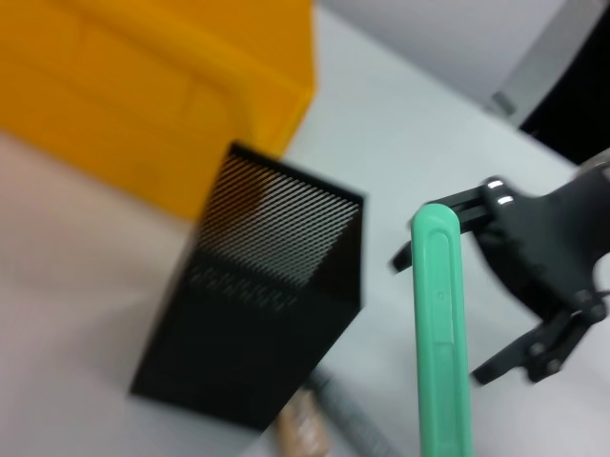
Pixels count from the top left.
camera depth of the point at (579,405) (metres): 0.39
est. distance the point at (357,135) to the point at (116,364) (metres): 0.30
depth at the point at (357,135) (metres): 0.50
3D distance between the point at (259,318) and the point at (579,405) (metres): 0.27
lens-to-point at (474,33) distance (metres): 0.73
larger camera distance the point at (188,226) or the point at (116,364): point at (188,226)
